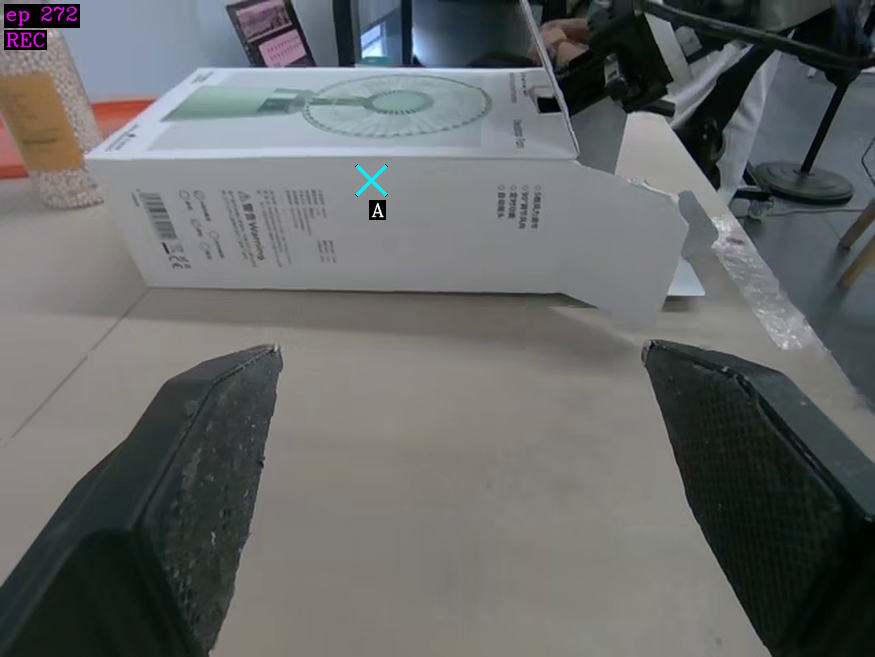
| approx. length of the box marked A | 28.1 centimetres |
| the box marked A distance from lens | 26.2 centimetres |
